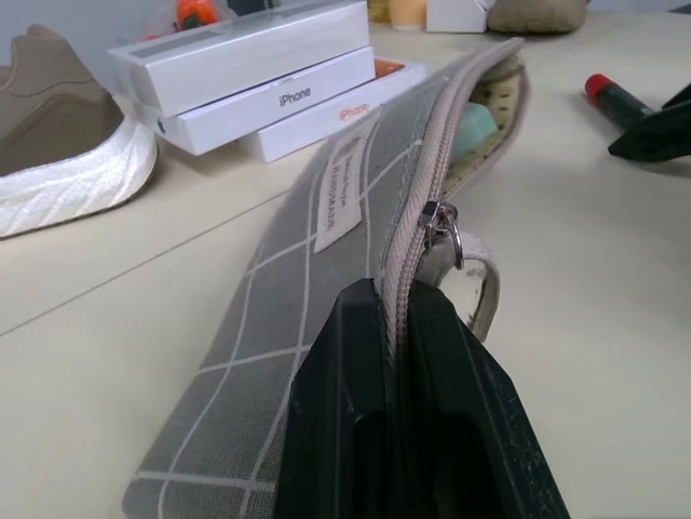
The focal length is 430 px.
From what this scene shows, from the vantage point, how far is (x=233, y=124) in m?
0.292

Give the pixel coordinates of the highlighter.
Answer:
[474, 129]

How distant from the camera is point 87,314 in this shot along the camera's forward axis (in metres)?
0.206

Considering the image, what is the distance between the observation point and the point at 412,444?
0.069m

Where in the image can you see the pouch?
[325,314]

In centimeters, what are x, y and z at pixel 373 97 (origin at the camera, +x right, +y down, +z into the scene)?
(2.3, -13.6, 35.5)

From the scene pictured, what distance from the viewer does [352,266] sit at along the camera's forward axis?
114 millimetres

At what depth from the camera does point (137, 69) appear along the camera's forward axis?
26.2cm

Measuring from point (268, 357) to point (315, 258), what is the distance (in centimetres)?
3.2

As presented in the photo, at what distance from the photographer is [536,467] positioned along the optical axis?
0.056 metres

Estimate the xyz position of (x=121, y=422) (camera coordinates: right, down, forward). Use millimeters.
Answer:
(-78, 56, 148)

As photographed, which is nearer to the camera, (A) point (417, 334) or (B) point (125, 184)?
(A) point (417, 334)

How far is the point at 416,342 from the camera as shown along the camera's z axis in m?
0.070

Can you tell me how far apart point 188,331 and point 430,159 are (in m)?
0.133

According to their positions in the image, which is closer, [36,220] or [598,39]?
[36,220]

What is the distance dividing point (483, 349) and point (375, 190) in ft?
0.215

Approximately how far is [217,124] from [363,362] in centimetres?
26.1

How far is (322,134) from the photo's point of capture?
1.103 ft

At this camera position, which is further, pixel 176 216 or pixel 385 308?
pixel 176 216
